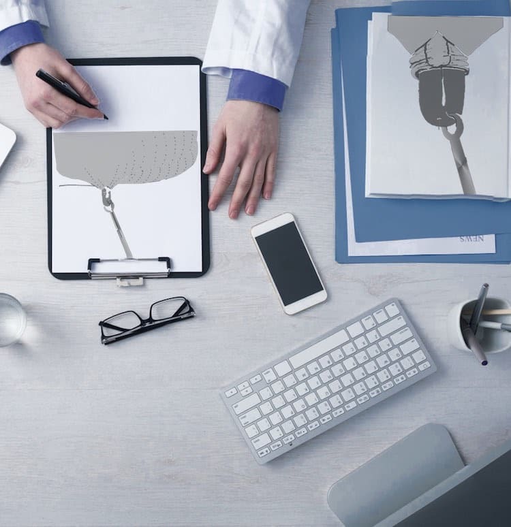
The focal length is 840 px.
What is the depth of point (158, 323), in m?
1.167
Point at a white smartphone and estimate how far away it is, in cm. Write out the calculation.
Location: (288, 263)
Opposite edges: (269, 219), (307, 306)
Size in the image = √((307 - 269)² + (306 - 219)²) = 95 px
Real size ≈ 13.4 cm
Depth = focal length × real size / size in the image = 840 × 13.4 / 95 = 118.5 cm
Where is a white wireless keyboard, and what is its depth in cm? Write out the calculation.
Location: (328, 380)
Opposite edges: (238, 427), (417, 335)
Size in the image = √((417 - 238)² + (427 - 335)²) = 201 px
Real size ≈ 28.2 cm
Depth = focal length × real size / size in the image = 840 × 28.2 / 201 = 117.9 cm
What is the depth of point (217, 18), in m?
1.175
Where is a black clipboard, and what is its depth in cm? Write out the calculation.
Location: (202, 183)
Opposite edges: (126, 277), (157, 58)
Size in the image = √((157 - 126)² + (277 - 58)²) = 221 px
Real size ≈ 31.2 cm
Depth = focal length × real size / size in the image = 840 × 31.2 / 221 = 118.6 cm
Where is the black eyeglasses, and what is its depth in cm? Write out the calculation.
Location: (144, 325)
Opposite edges: (101, 333), (191, 305)
Size in the image = √((191 - 101)² + (333 - 305)²) = 94 px
Real size ≈ 13.2 cm
Depth = focal length × real size / size in the image = 840 × 13.2 / 94 = 118.0 cm
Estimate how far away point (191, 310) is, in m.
1.174
